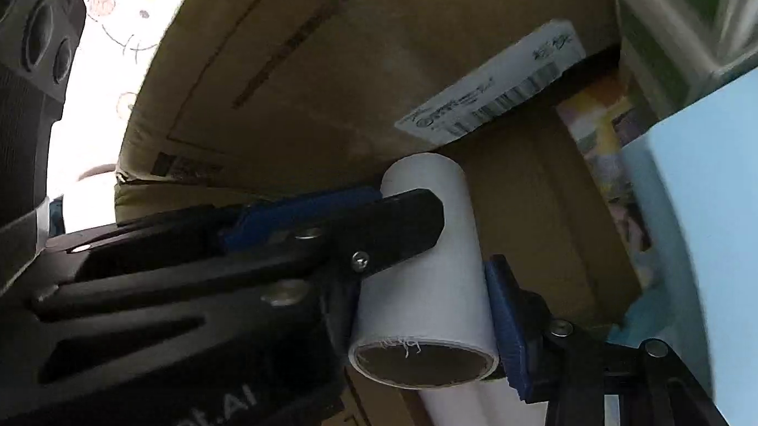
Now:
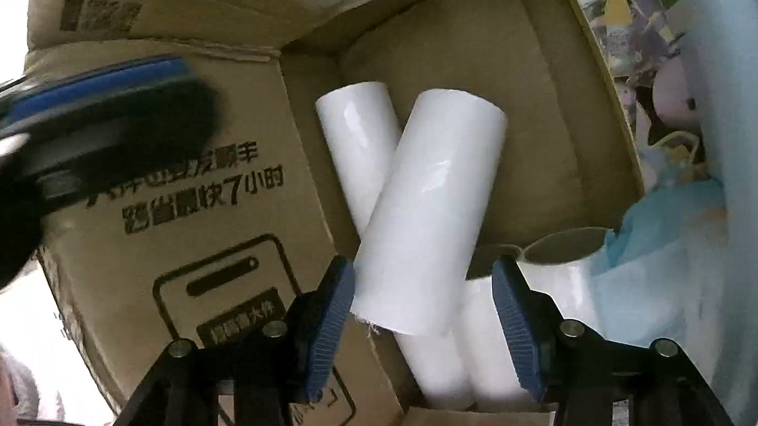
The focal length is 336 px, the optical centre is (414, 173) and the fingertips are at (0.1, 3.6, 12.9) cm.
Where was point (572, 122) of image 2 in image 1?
[579, 239]
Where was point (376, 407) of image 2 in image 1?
out of view
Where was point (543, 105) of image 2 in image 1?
[554, 229]
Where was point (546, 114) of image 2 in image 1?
[557, 236]
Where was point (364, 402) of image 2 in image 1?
out of view
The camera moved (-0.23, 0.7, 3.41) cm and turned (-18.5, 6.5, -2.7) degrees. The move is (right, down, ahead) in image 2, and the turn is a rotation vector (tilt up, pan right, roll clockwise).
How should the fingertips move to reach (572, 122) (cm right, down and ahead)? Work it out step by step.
Match in image 1: (579, 239)
Lens distortion: too large to triangulate
Estimated depth ~ 13.2 cm
Right of the camera ~ 6.8 cm
Down from the camera ~ -2.2 cm
From the fingertips = (right, down, depth) - fingertips = (6.8, -2.2, 13.2) - (0.1, 3.6, 12.9) = (6.7, -5.8, 0.3) cm
Between the fingers? no
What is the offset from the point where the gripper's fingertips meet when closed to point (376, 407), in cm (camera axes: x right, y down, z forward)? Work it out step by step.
Match in image 1: out of view, so can't triangulate
Estimated depth ~ 14.3 cm
Right of the camera ~ -2.0 cm
Down from the camera ~ 12.2 cm
From the fingertips = (right, down, depth) - fingertips = (-2.0, 12.2, 14.3) - (0.1, 3.6, 12.9) = (-2.1, 8.6, 1.4) cm
Between the fingers? no
